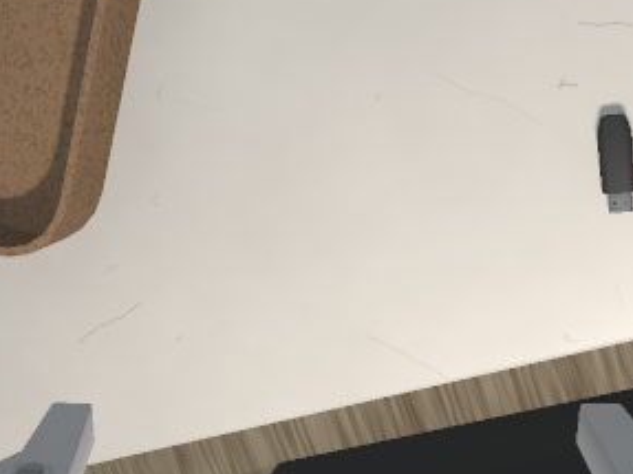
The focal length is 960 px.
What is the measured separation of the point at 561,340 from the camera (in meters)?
0.365

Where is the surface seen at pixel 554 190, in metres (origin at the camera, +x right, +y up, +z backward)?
(0.086, 0.017, -0.353)

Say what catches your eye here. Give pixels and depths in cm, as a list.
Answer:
- plug [616,162]: 33.9 cm

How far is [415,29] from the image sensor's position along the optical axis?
0.354m

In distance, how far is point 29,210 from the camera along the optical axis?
0.419 metres

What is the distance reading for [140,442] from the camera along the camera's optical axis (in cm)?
43.2

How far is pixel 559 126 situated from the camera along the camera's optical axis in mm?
347

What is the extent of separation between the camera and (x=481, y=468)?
40.54 inches

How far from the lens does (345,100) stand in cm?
36.8

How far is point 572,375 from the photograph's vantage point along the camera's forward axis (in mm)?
1119
